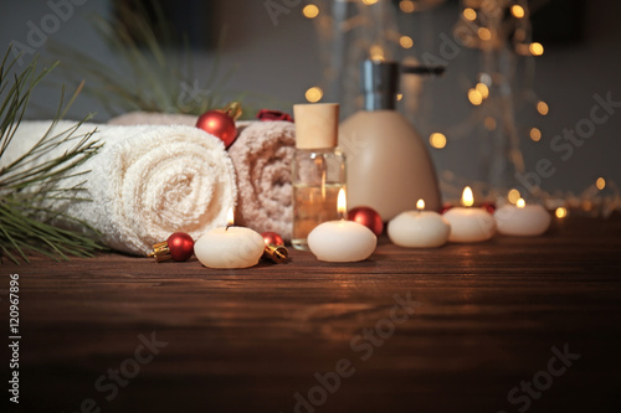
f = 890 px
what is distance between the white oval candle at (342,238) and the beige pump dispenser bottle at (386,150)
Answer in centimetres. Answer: approx 17.9 centimeters
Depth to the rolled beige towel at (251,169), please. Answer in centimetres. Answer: It's 73.7 centimeters away.
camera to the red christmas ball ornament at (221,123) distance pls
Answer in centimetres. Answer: 72.9 centimeters from the camera.
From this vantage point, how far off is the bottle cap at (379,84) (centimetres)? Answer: The bottle cap at (379,84) sits about 81.9 centimeters away.
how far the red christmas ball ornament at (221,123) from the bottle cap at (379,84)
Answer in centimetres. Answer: roughly 16.9 centimeters
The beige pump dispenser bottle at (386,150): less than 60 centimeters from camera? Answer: No.
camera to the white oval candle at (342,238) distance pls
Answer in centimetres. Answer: 64.6 centimeters or so.
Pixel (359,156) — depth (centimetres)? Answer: Close to 80.5 centimeters.
